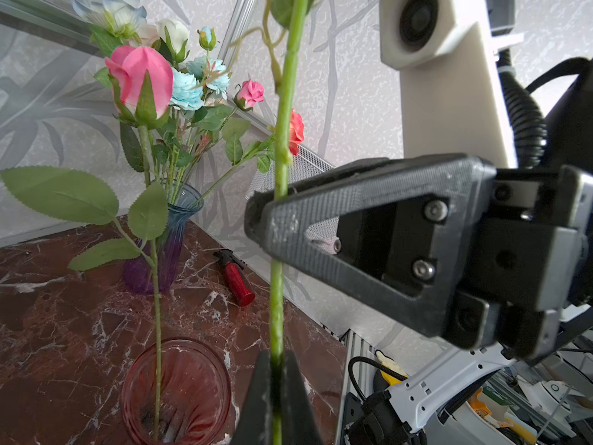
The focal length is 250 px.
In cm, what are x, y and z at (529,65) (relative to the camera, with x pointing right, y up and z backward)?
(47.7, 30.4, -54.9)

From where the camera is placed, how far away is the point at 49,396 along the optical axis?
319 millimetres

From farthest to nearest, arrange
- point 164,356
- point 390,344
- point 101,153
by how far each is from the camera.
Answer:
point 390,344 → point 101,153 → point 164,356

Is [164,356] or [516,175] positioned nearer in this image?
[516,175]

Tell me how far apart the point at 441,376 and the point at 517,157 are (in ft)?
1.409

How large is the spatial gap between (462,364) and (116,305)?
0.617 meters

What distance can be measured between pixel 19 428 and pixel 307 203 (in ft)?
1.543

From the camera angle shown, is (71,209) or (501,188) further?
(71,209)

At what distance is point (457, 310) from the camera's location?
3.96 inches

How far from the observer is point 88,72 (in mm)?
438

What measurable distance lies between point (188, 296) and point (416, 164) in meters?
0.594

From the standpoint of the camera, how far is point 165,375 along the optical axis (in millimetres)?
252

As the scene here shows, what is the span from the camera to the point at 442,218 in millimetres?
93

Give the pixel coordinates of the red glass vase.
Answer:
(221, 385)

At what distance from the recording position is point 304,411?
0.065m

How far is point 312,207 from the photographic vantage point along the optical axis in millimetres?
81

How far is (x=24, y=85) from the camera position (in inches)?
14.45

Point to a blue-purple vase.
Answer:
(171,253)

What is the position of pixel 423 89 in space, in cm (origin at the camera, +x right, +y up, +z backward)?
(6.0, 6.0, -12.4)
